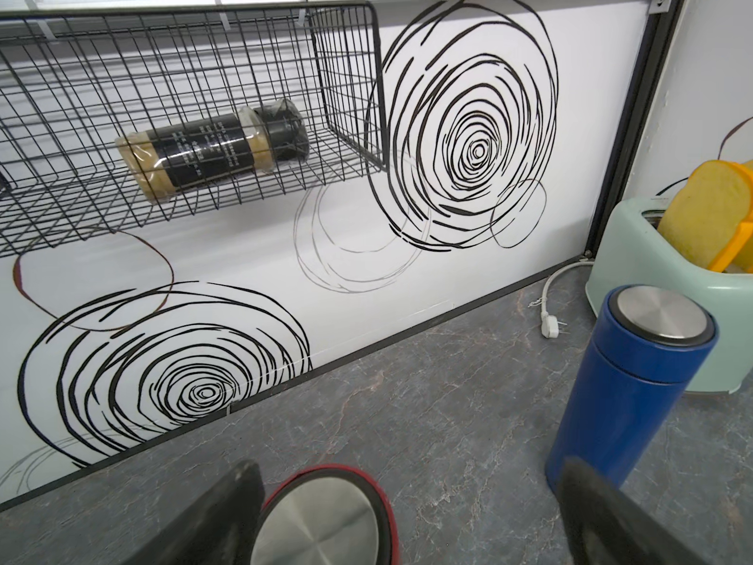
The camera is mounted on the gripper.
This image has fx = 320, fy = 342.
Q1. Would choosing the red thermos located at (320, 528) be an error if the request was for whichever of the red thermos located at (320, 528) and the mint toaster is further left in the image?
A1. no

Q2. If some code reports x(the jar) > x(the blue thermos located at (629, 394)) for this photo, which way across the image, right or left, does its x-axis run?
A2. left

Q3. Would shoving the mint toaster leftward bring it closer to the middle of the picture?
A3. yes

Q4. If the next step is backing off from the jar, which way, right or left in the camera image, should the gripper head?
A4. right

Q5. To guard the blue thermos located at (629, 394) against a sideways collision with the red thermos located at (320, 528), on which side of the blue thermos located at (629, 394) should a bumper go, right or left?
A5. left

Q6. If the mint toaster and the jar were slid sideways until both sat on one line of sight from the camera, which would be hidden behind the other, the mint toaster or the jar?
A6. the mint toaster

